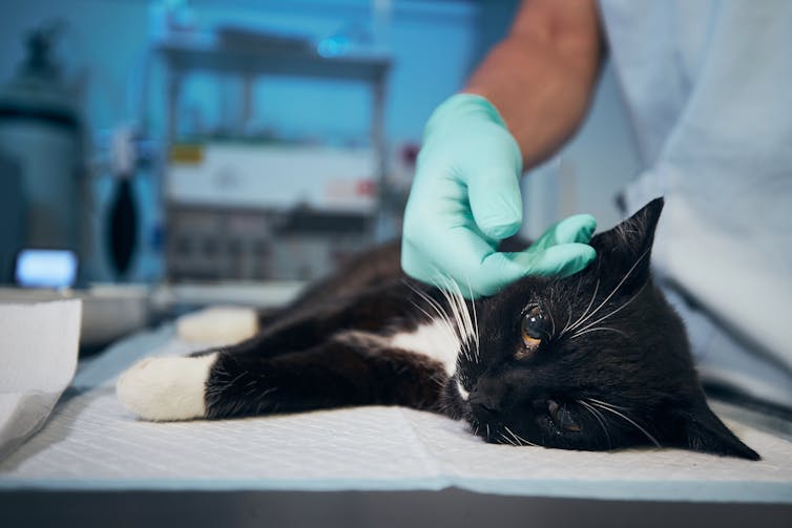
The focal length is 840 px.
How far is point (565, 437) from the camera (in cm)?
34.9
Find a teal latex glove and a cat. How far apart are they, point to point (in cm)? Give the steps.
Teal latex glove: pixel (479, 207), depth ≈ 37.8 cm
Cat: pixel (469, 356), depth ≈ 39.3 cm
Difference in the image plane ≈ 6.9 cm
Depth difference = 39.3 - 37.8 = 1.5 cm
Total distance = sqrt(difference in the image plane^2 + depth difference^2) = sqrt(6.9^2 + 1.5^2) = 7.1 cm
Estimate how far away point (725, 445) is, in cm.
32.8
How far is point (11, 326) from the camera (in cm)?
33.5
